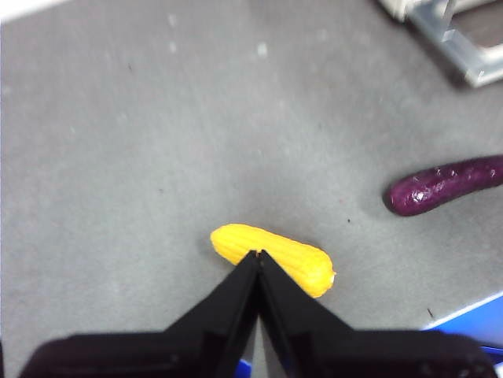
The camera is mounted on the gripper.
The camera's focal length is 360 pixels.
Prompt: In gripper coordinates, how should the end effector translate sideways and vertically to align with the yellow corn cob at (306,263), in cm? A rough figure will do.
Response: 5 cm to the right, 11 cm down.

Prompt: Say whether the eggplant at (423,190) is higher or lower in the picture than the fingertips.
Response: Higher.

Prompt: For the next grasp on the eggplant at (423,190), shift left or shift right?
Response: Right.

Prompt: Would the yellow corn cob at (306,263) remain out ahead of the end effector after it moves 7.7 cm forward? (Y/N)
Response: Y.

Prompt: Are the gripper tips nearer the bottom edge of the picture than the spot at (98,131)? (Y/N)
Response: Y.

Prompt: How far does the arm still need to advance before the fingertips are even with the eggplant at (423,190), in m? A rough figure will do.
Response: 0.23 m.

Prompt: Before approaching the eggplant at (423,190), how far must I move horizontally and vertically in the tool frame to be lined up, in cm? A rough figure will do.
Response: 17 cm to the right, 6 cm down.

